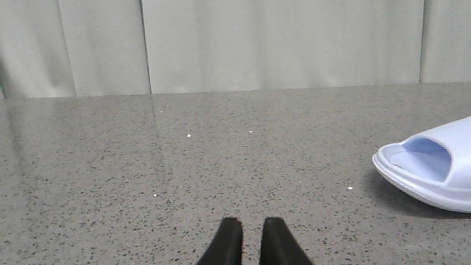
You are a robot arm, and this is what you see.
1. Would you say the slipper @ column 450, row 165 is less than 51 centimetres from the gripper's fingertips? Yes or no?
yes
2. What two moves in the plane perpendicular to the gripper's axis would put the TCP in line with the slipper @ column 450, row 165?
right by 15.5 centimetres; down by 5.6 centimetres
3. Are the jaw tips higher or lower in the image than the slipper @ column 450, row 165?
lower
